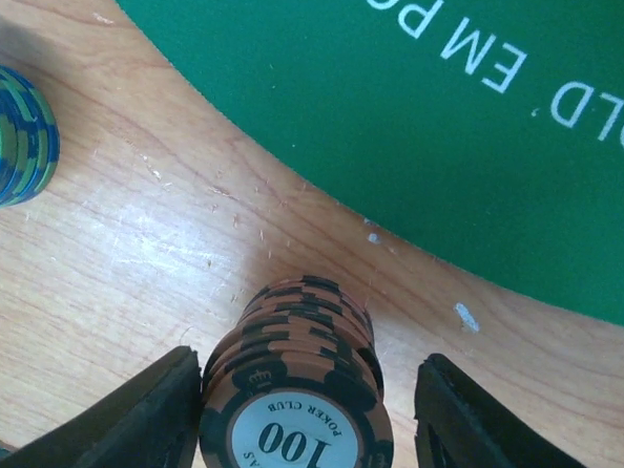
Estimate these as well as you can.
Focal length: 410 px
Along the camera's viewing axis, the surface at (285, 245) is 12 centimeters out.
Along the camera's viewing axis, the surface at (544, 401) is 12 centimeters out.
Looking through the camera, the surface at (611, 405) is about 12 centimeters away.
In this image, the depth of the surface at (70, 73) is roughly 11 centimeters.
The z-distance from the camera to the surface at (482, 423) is 6 centimeters.
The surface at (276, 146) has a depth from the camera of 11 centimeters.
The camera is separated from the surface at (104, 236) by 12 centimeters.
